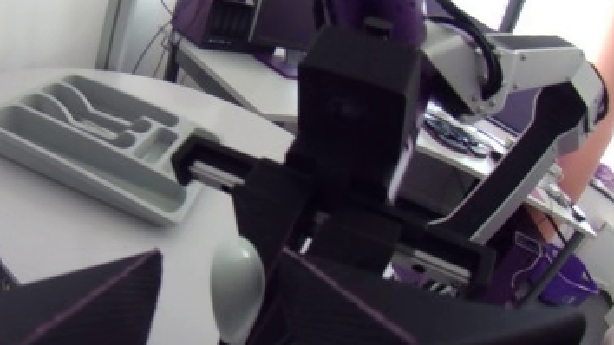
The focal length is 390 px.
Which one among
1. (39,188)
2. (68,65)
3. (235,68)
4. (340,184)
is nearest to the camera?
(340,184)

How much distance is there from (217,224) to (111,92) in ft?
1.200

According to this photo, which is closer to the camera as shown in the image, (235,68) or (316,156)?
(316,156)

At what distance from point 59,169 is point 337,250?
0.473 meters

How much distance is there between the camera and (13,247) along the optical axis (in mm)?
361

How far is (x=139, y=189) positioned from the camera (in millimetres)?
550

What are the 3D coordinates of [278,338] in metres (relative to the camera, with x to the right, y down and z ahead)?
(-0.009, 0.064, 0.143)

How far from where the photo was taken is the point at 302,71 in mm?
145

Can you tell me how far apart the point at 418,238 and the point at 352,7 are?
4.23 inches

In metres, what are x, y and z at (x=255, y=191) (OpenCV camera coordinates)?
(-0.021, 0.008, 0.164)

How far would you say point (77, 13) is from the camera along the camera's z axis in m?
0.984

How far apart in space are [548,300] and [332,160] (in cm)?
277.8

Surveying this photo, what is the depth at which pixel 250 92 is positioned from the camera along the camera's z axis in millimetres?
1126

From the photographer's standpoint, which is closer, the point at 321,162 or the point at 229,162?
the point at 321,162

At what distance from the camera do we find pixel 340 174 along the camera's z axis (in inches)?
6.45

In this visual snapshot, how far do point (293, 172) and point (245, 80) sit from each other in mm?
1083

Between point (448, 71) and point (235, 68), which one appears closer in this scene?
point (448, 71)

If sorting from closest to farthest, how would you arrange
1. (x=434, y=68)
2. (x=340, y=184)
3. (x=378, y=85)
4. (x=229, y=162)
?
(x=378, y=85) < (x=340, y=184) < (x=229, y=162) < (x=434, y=68)

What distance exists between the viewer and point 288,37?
131.2 centimetres

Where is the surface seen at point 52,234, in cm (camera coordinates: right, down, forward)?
(-30.9, 8.0, 40.7)

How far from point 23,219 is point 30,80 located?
46.8 cm

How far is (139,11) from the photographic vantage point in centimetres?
141.7

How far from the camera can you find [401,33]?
0.611 feet
